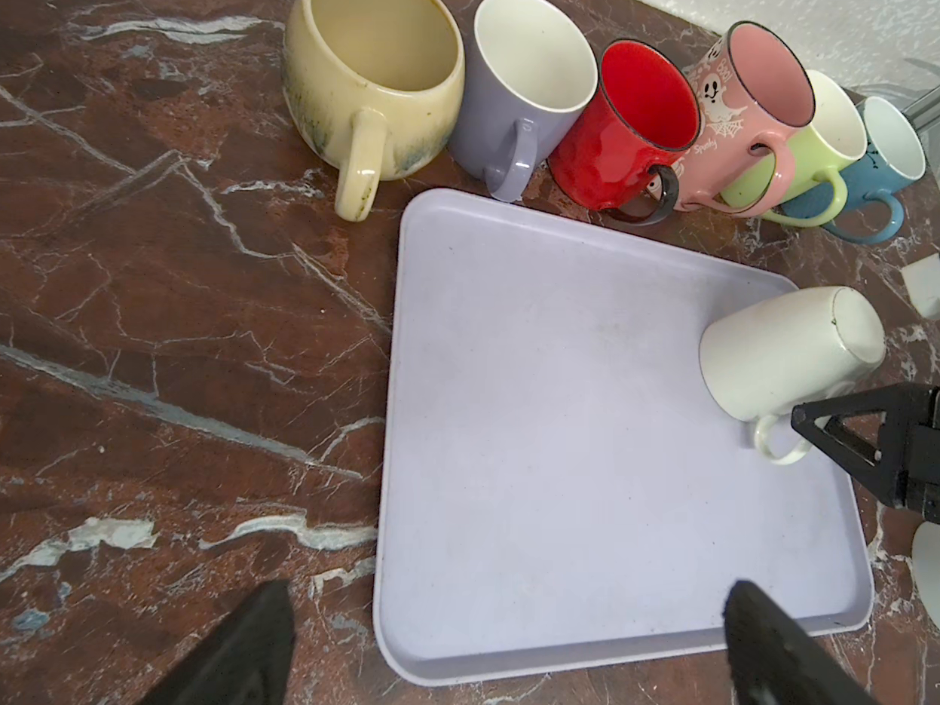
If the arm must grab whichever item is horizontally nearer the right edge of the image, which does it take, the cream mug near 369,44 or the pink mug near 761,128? The pink mug
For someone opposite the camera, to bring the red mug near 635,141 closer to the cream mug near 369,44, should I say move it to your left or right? Right
